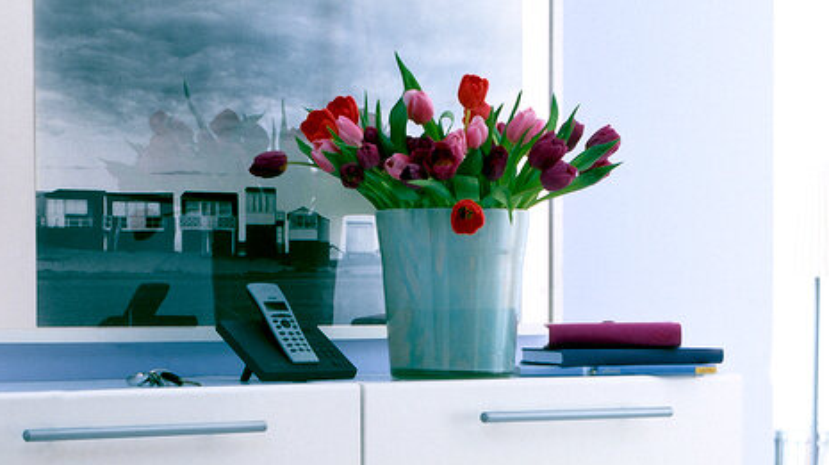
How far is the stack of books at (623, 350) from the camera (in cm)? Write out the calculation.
Edge pixels: (523, 350), (722, 349)
True size: about 25.6 cm
Apparent size = sqrt((722 - 523)^2 + (350 - 349)^2) = 199 px
Focal length: about 2050 px
Distance from the camera = focal length * true size / apparent size = 2050 * 25.6 / 199 = 263.7 cm
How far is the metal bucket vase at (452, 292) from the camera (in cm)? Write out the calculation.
Edge pixels: (446, 209), (446, 377)
True size: about 20.9 cm
Apparent size = 377 - 209 = 168 px
Distance from the camera = focal length * true size / apparent size = 2050 * 20.9 / 168 = 255.0 cm
